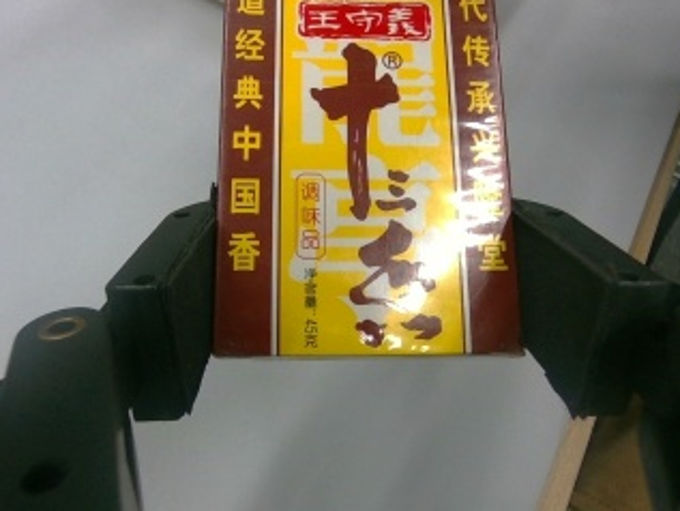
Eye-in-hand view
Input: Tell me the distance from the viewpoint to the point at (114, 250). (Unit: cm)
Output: around 19.4 cm
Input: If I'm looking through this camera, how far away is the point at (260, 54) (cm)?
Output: around 8.8 cm
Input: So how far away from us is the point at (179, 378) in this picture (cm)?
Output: around 6.8 cm
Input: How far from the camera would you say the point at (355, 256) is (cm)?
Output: around 8.2 cm
